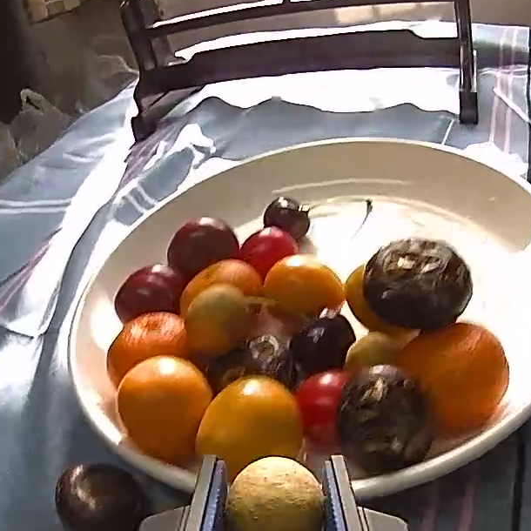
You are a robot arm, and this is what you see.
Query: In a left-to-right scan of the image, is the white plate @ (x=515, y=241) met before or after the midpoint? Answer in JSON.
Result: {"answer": "after"}
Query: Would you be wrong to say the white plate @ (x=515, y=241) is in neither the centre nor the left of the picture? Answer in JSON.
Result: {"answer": "no"}
